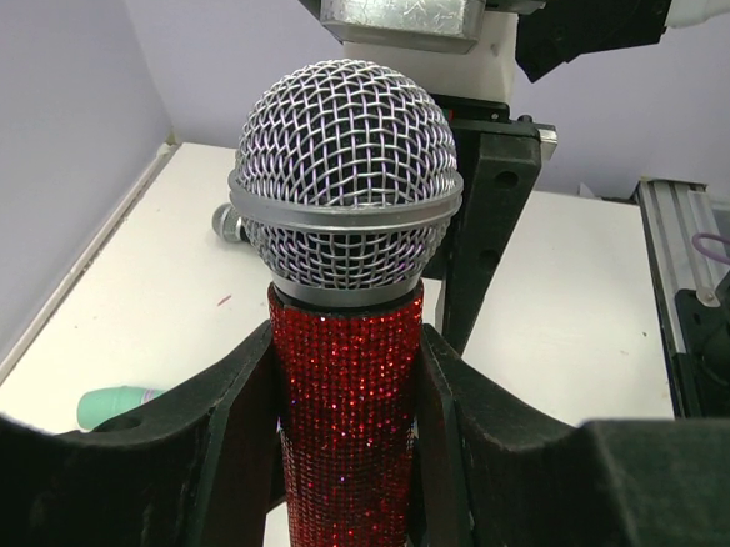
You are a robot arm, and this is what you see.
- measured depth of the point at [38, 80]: 547 mm
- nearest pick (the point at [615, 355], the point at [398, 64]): the point at [398, 64]
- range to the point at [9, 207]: 536 mm
